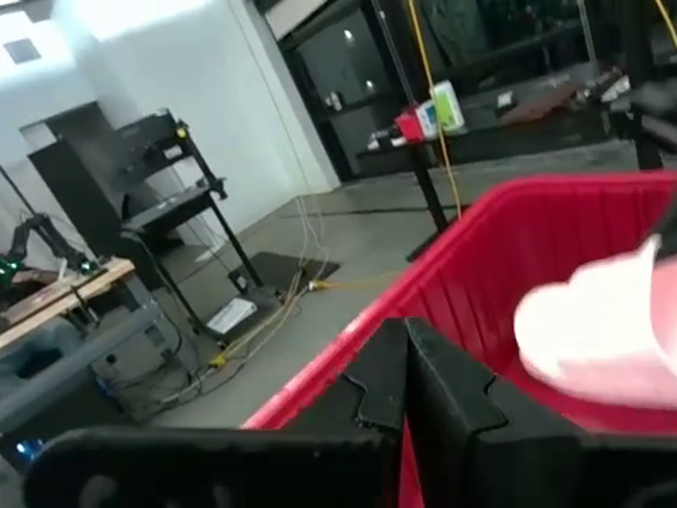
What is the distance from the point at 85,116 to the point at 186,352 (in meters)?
2.17

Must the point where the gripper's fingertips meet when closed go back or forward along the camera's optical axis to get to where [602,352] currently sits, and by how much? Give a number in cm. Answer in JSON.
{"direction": "forward", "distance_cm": 17.3}

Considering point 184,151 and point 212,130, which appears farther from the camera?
point 212,130

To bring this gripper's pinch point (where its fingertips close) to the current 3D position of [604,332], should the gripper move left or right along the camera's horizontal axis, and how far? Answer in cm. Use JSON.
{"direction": "right", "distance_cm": 15.5}

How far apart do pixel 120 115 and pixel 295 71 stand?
1931mm

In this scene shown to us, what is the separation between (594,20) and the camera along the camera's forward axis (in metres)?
2.92

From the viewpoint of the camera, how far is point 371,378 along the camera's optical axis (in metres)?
0.07

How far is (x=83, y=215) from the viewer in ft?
9.71

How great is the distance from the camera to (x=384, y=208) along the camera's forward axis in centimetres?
408.3

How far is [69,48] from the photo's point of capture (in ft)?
11.92

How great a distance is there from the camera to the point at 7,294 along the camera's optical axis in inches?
111.08

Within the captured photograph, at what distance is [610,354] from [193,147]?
112.12 inches

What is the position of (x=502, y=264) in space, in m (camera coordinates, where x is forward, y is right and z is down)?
(0.531, 0.195, 0.013)

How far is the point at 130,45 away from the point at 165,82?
1.224 ft

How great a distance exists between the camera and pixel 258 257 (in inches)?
170.88

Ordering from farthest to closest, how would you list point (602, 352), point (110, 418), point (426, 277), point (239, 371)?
1. point (239, 371)
2. point (110, 418)
3. point (426, 277)
4. point (602, 352)

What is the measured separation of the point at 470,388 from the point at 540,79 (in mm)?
2609

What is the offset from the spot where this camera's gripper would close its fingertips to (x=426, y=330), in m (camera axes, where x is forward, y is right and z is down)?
(-0.014, 0.003, -0.004)

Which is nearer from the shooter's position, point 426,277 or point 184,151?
point 426,277

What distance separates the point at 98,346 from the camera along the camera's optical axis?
265.9 cm

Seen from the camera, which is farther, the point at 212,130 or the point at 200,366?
the point at 212,130

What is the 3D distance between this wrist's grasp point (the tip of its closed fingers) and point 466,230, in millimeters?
401

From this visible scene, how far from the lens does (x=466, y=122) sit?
224.3 cm

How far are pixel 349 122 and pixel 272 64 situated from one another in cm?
96.7

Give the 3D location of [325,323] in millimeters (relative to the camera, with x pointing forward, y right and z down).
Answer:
(2759, -78, 421)

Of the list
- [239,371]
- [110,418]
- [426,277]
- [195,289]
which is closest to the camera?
[426,277]

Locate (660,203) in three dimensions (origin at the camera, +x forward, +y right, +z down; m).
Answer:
(0.431, 0.318, -0.050)
